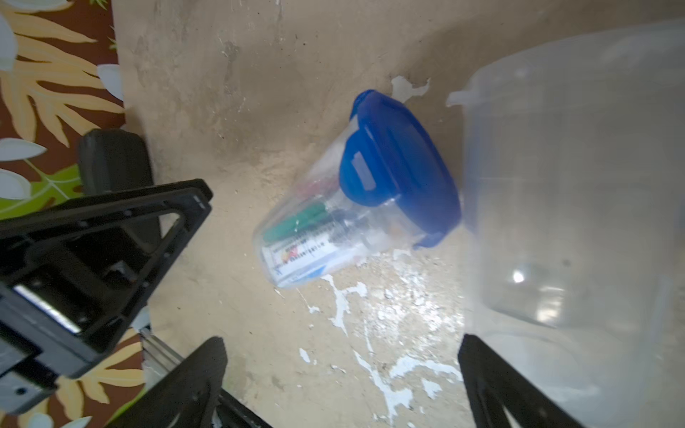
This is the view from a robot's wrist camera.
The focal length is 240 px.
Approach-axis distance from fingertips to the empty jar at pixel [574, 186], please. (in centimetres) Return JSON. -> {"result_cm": 7.0}
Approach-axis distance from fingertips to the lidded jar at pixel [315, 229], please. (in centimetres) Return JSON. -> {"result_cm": 7.0}
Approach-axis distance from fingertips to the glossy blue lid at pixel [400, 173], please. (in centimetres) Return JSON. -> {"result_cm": 5.0}
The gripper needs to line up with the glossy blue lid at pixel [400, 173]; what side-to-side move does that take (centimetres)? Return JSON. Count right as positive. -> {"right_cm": 2.8}
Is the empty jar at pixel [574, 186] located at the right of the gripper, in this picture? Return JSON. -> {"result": true}
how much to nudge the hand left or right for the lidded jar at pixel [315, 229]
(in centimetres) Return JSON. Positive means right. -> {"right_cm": -1.7}
